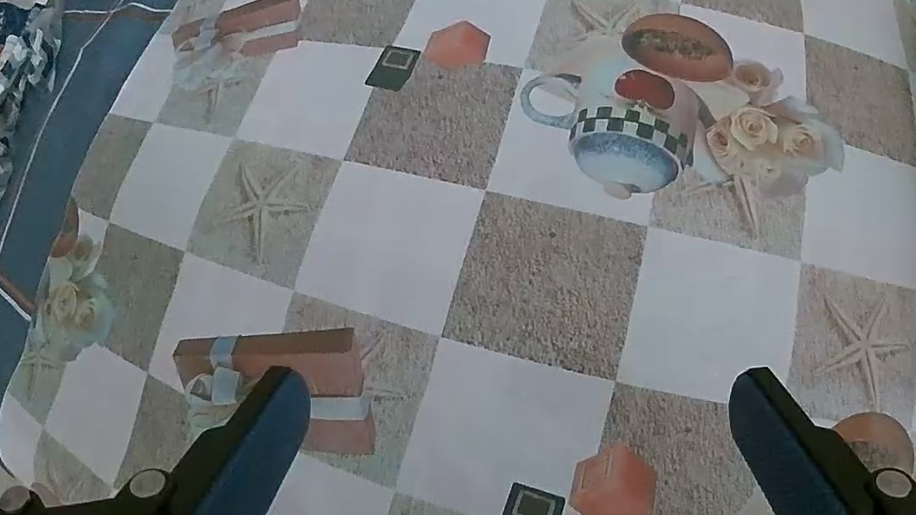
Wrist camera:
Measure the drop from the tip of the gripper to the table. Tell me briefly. I'd estimate 2.3 inches.
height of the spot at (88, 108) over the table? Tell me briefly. Its height is 0.0 inches.
